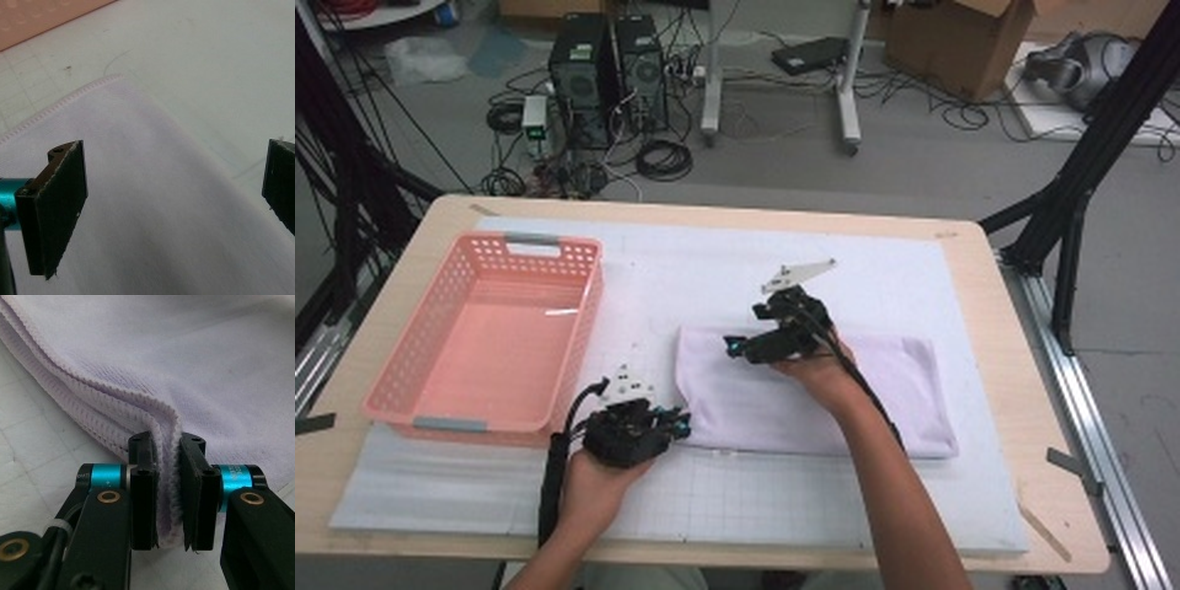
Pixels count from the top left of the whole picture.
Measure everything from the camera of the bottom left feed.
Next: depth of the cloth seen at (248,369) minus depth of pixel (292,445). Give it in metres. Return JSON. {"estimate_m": 0.035}
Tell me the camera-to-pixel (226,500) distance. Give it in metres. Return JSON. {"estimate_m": 0.078}
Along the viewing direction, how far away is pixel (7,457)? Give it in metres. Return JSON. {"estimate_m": 0.108}
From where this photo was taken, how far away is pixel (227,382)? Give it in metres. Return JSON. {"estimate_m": 0.163}
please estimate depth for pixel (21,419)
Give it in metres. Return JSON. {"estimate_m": 0.119}
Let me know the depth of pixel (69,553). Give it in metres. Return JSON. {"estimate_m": 0.051}
